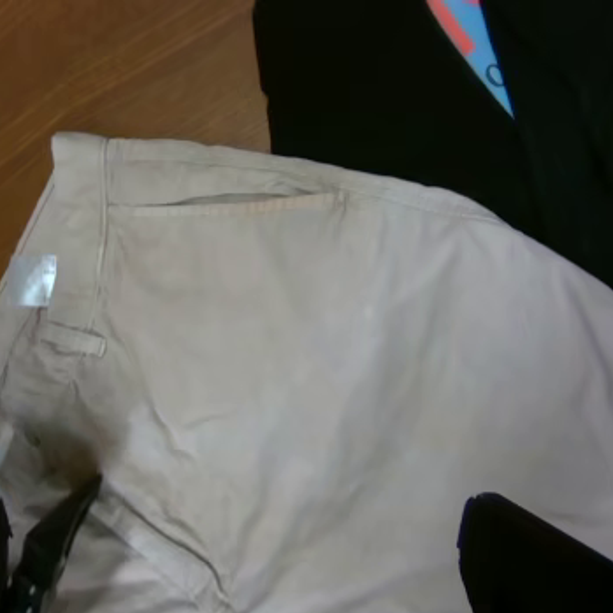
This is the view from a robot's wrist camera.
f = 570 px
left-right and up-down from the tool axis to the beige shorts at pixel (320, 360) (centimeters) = right by 5, down by 9
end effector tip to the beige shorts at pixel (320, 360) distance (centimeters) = 25
